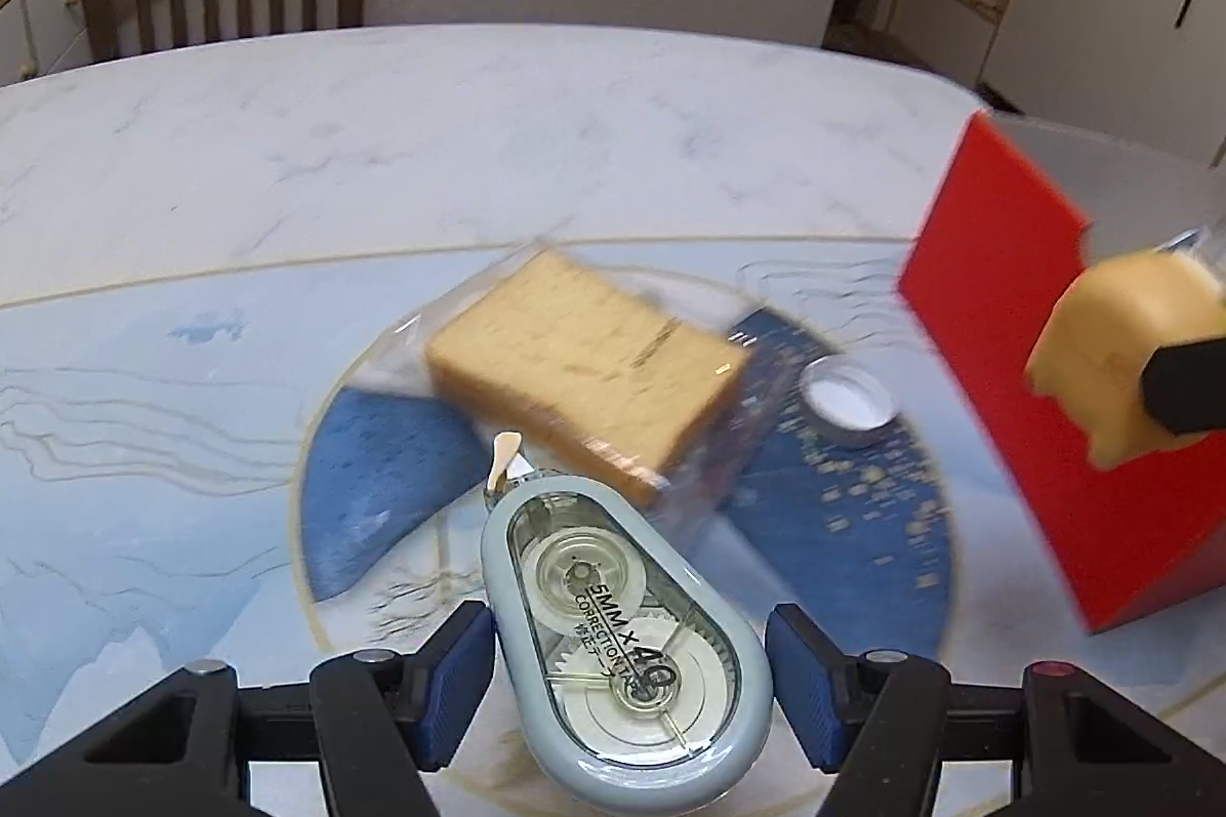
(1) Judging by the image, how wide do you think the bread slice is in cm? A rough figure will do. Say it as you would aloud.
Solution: Ten centimetres.
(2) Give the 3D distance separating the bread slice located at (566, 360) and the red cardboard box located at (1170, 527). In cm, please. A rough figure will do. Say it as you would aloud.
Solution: Twenty-three centimetres.
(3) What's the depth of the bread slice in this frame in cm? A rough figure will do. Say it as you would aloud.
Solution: Twenty-eight centimetres.
